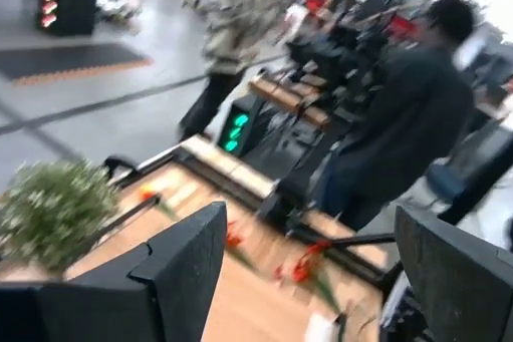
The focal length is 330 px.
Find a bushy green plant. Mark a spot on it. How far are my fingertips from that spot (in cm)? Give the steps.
Where the fingertips would meet: pixel (316, 220), depth ≈ 11.0 cm
Bushy green plant: pixel (50, 212), depth ≈ 47.3 cm
Forward = object depth − fingertip depth = 47.3 − 11.0 = 36.3 cm
Right of the fingertips ≈ -35.6 cm
Down from the fingertips ≈ 5.2 cm
Distance = √(forward² + right² + down²) = √(36.3² + (-35.6)² + 5.2²) = 51.1 cm
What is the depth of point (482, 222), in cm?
341.6
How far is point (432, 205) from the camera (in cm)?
325.1
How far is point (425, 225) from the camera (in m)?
0.090
